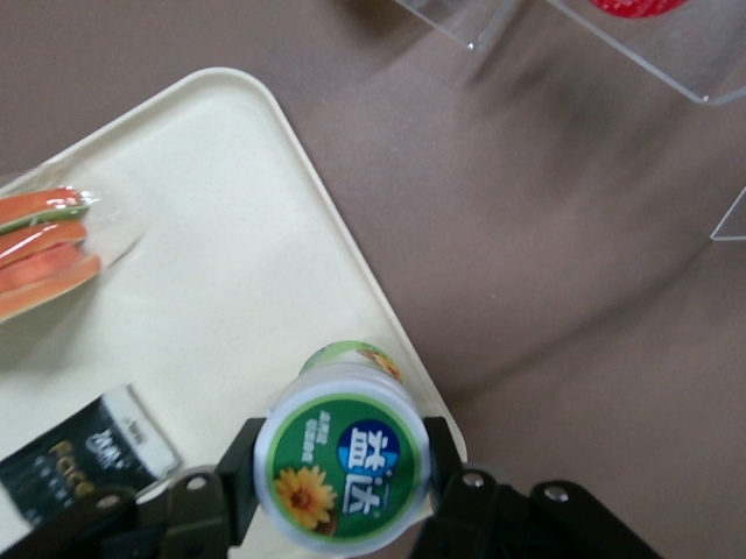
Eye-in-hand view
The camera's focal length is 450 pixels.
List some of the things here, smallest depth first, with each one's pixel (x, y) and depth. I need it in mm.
- dark green packet: [112, 440], 228 mm
- bagged orange carrot: [55, 239], 232 mm
- white tray: [244, 267], 248 mm

